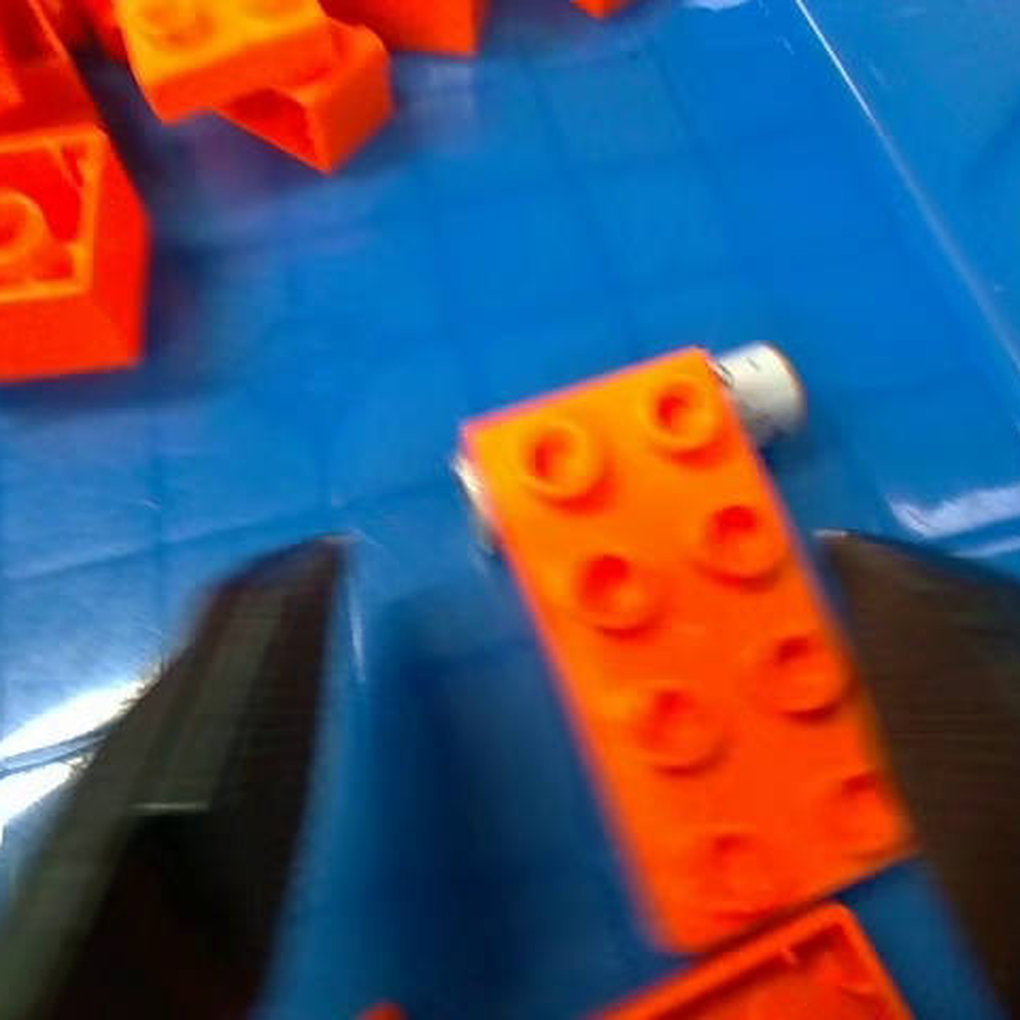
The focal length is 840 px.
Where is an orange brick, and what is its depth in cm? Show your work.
Position in the image: (681, 636)
Opposite edges: (580, 385), (796, 903)
Size in pixels = sqrt((796 - 580)**2 + (903 - 385)**2) = 561 px
True size ~ 6.2 cm
Depth = focal length * true size / size in pixels = 840 * 6.2 / 561 = 9.3 cm
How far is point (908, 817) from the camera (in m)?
0.080
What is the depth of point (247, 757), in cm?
6.7
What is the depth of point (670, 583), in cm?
9.5
